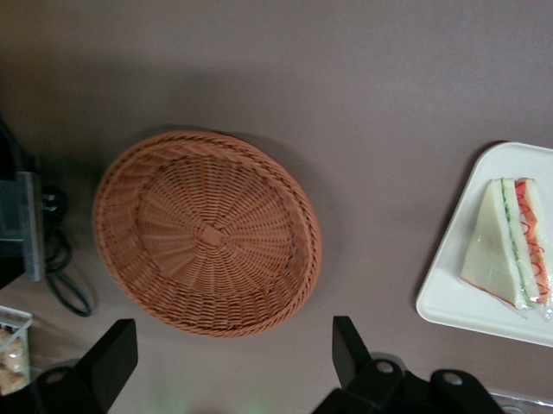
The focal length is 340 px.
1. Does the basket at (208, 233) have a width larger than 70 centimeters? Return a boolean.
false
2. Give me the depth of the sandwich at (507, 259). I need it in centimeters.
35.2 centimeters from the camera.
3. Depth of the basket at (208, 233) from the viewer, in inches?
Around 18.0 inches.
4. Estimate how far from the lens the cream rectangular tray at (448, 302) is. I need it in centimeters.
Around 47.3 centimeters.
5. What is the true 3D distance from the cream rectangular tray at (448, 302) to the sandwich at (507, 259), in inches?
Somewhere around 5.7 inches.
